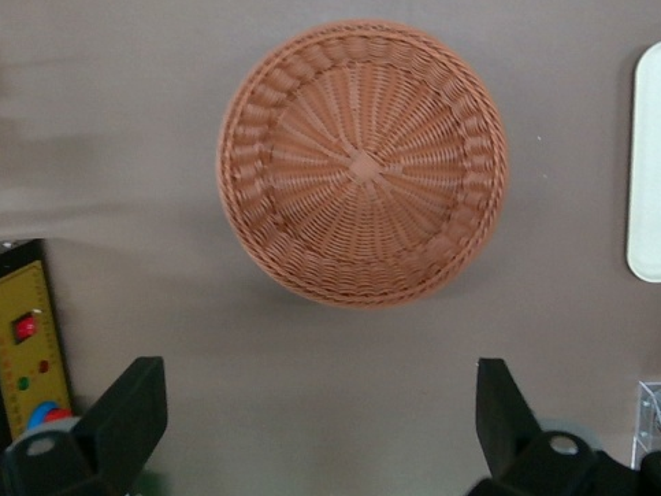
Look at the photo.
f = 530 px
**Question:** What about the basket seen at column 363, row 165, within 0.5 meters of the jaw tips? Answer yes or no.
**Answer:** Yes

